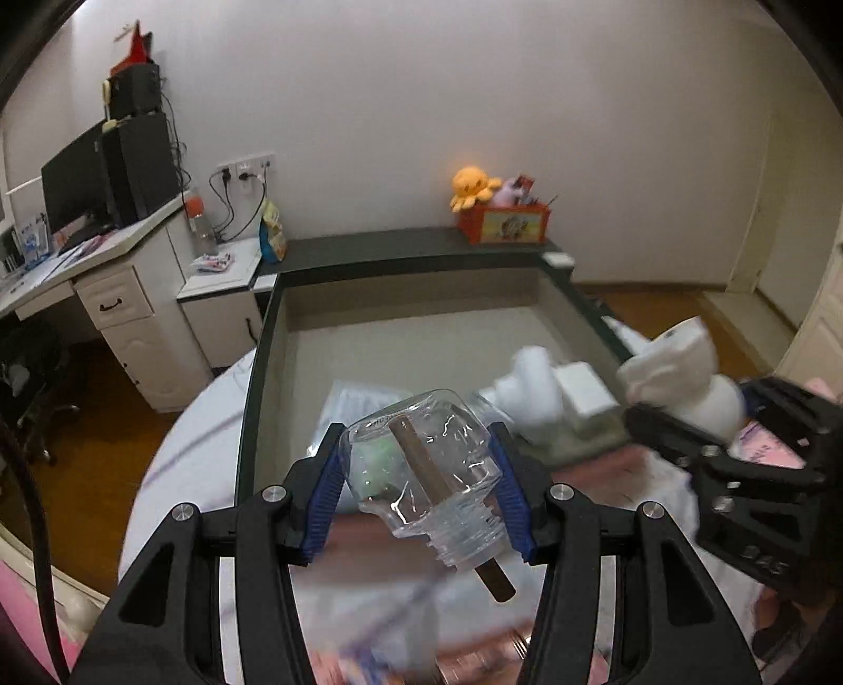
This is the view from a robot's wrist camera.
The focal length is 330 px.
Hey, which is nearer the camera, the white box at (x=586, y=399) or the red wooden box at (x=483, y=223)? The white box is closer.
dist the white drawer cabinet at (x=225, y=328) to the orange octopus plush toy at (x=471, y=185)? roughly 100.9 centimeters
